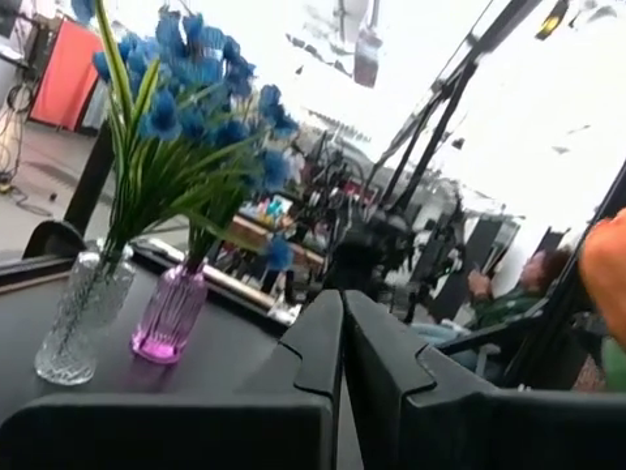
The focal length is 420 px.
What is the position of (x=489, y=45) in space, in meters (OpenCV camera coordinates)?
(1.038, -1.115, 2.487)

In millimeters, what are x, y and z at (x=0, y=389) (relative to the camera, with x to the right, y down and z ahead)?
(-260, 129, 343)

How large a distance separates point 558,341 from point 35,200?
387.7 centimetres

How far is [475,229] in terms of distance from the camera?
4701 millimetres

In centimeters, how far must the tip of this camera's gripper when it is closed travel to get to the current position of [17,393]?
36.8

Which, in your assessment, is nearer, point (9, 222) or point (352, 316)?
point (352, 316)

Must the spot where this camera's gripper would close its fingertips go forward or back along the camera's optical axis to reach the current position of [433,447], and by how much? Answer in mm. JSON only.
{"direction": "back", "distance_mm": 59}

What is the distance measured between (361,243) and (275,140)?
24.6 centimetres

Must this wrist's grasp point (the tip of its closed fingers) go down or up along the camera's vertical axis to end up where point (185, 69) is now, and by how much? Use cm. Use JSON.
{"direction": "up", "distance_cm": 13.7}

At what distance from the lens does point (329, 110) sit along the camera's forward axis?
5234 mm

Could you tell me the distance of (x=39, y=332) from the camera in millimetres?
439

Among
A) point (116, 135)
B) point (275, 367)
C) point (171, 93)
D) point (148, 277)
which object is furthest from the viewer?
point (148, 277)

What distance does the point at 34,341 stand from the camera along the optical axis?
0.42 meters

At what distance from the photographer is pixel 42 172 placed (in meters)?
4.18

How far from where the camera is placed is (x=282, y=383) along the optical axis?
0.198 ft

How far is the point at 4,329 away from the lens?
0.42 m

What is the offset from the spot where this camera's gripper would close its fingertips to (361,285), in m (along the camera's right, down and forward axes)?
(0.058, 0.048, 0.465)

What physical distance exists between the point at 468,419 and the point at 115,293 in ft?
1.33

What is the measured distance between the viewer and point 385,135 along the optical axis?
5.15 meters

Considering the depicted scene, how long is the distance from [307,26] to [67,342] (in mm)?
5378

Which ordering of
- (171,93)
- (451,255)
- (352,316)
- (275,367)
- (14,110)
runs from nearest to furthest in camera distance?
1. (275,367)
2. (352,316)
3. (171,93)
4. (451,255)
5. (14,110)

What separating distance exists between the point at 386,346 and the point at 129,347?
491 mm

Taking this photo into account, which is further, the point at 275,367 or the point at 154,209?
the point at 154,209

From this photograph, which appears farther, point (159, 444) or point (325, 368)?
point (325, 368)

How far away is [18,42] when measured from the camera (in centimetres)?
376.0

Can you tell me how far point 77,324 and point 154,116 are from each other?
8.92 inches

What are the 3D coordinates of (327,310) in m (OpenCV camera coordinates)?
(0.003, 0.016, 0.089)
